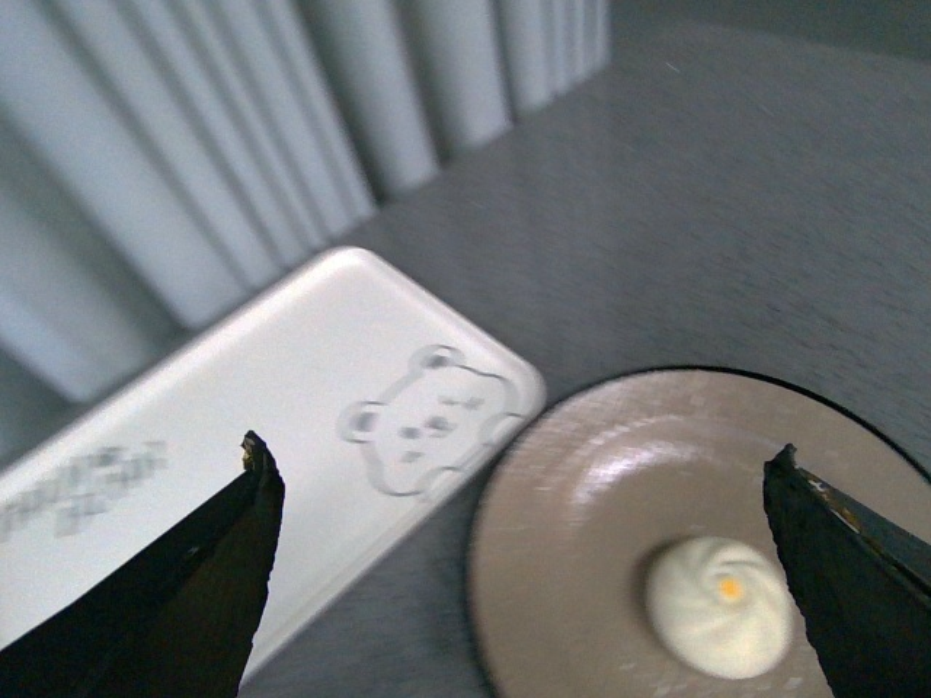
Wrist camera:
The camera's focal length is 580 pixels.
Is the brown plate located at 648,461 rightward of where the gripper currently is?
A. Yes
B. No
A. Yes
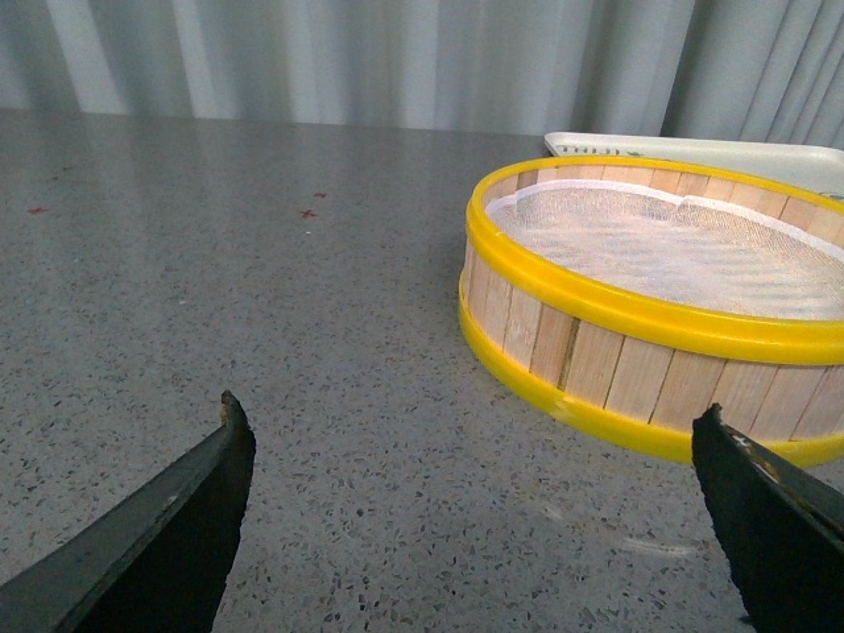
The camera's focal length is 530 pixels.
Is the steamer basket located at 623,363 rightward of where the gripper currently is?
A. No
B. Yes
B. Yes
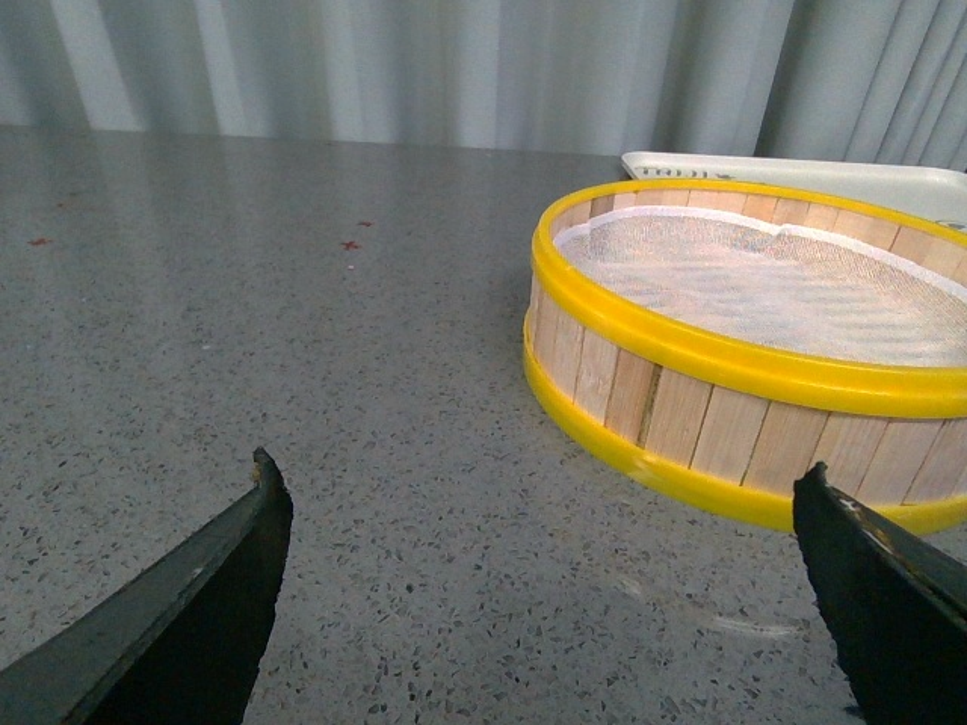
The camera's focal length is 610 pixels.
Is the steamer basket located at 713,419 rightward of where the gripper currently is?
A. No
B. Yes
B. Yes
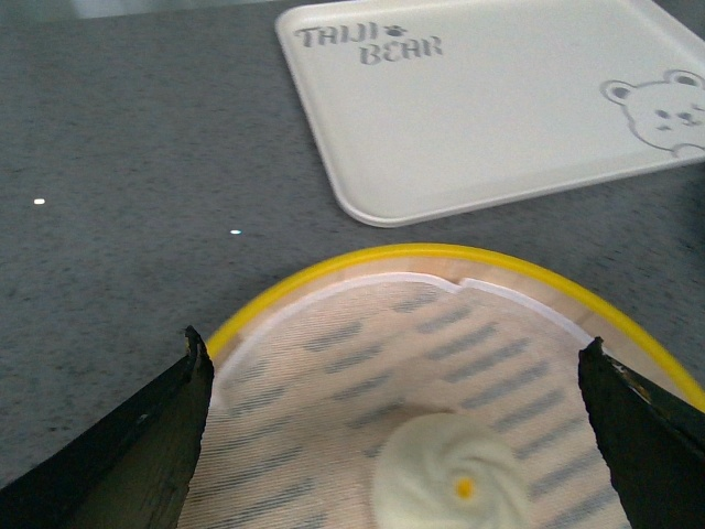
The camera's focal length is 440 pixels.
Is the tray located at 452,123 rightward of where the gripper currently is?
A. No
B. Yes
B. Yes
